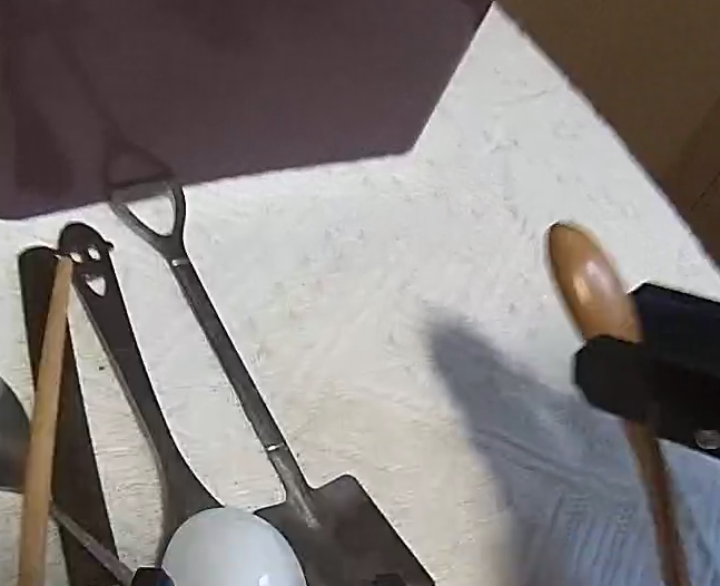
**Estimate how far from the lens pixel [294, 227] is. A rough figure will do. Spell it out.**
twenty-three centimetres

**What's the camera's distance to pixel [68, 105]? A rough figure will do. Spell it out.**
eighteen centimetres

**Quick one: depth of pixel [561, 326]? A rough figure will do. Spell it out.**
twenty-five centimetres

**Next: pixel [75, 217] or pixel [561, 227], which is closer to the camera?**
pixel [561, 227]

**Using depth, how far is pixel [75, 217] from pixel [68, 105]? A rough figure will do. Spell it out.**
four centimetres

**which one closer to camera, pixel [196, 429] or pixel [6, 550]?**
pixel [6, 550]

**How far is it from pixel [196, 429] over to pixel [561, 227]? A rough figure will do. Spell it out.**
eleven centimetres

